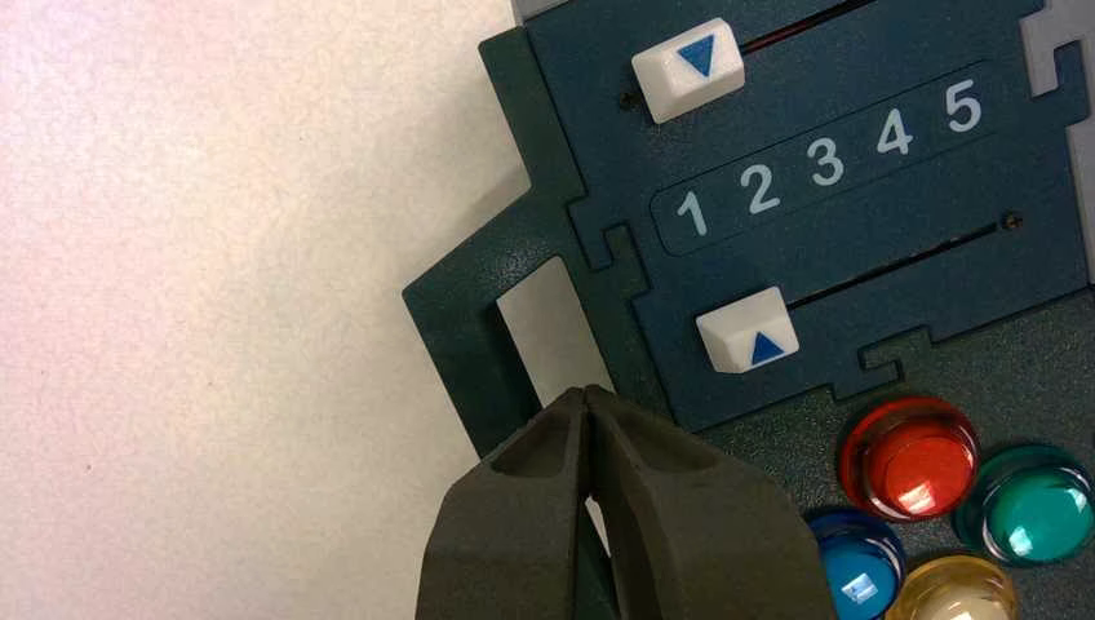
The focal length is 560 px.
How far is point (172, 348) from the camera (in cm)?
20.7
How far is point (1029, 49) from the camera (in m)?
0.11
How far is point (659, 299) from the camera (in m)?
0.12
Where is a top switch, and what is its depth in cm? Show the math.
Location: (690, 70)
Endpoints: (676, 37), (704, 102)
Size in the image = √((704 - 676)² + (102 - 37)²) = 71 px
Physical size ≈ 1.3 cm
Distance from the camera = focal length × physical size / size in the image = 560 × 1.3 / 71 = 10.3 cm
